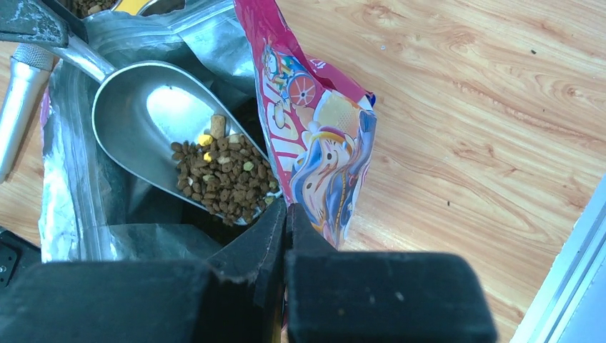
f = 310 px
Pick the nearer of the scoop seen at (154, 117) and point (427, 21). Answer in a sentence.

It's the scoop seen at (154, 117).

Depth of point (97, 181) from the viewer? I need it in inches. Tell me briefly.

Approximately 8.0 inches.

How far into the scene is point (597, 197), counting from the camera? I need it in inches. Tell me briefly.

About 15.7 inches from the camera.

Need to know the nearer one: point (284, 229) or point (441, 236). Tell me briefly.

Point (284, 229).

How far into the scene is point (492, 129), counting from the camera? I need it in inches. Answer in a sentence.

Its depth is about 16.2 inches.

